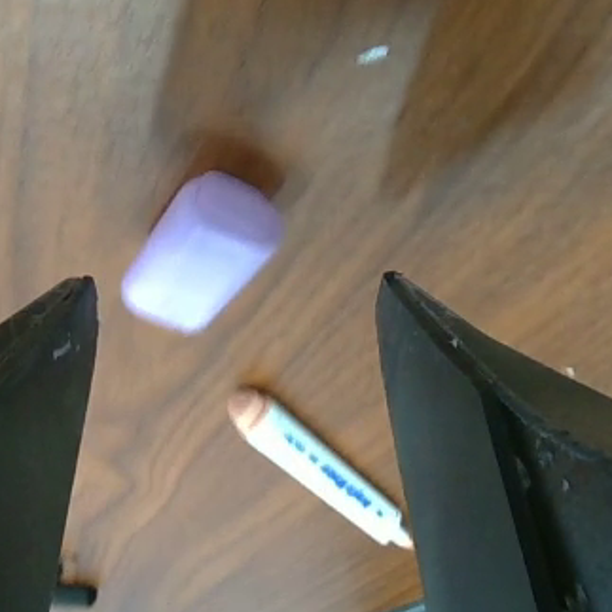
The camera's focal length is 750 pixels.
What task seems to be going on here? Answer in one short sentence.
A gripper seems to be reaching down to pick up a small object from a table.
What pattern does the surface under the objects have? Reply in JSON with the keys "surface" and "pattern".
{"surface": "brown tabletop", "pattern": "wood grain"}
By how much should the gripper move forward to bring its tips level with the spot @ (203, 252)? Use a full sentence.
Along where the gripper points, the separation between its tips and the spot @ (203, 252) is 0.3 inches.
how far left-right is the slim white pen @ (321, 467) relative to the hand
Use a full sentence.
I need to move sideways to line up with the slim white pen @ (321, 467), and the move is 1.0 inches right.
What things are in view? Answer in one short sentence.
A pale purple block, a white tube-like item with blue markings, a dark object at the lower left edge and dark gripper fingers are in view over a wooden surface.
